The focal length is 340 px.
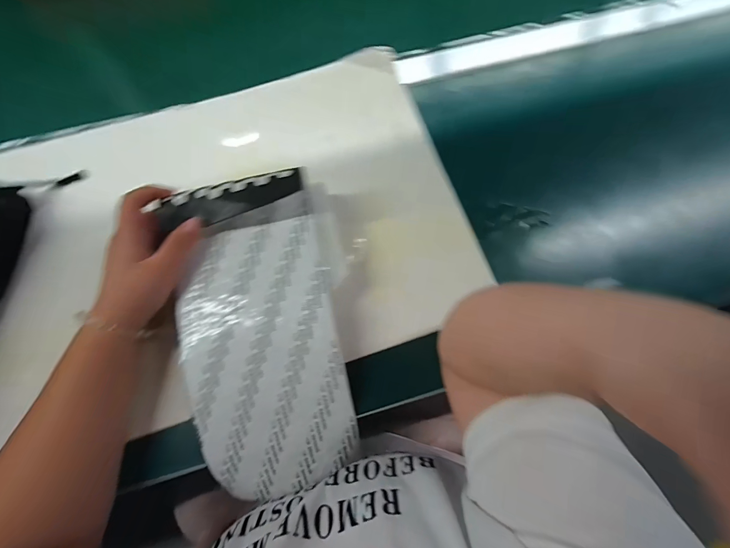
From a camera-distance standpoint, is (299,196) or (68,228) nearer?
(299,196)

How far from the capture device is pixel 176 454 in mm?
330

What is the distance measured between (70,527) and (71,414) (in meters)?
0.086

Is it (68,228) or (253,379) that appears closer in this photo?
(253,379)

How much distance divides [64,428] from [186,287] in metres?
0.139

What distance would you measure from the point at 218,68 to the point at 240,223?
2.294ft

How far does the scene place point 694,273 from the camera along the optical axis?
0.666 meters

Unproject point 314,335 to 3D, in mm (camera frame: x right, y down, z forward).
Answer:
(-44, 53, 292)

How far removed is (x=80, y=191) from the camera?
0.379m

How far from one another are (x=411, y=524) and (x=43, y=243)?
0.446 m

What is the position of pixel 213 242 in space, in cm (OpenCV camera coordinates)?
(-14.0, -3.0, 31.1)

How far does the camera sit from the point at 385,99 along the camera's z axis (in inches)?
16.12

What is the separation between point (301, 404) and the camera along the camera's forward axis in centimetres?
29.8

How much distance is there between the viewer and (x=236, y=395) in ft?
0.948

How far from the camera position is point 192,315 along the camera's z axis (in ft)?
0.967

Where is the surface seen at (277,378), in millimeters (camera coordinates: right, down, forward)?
(-76, 92, 294)

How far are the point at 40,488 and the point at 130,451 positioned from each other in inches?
2.35

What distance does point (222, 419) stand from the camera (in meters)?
0.292

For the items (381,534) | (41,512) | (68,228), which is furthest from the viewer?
(68,228)

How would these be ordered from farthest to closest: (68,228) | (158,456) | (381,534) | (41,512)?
(68,228), (158,456), (41,512), (381,534)

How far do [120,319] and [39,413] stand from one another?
0.087 metres

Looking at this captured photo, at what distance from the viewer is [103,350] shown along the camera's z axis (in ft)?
0.916

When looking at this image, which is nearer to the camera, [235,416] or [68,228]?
[235,416]
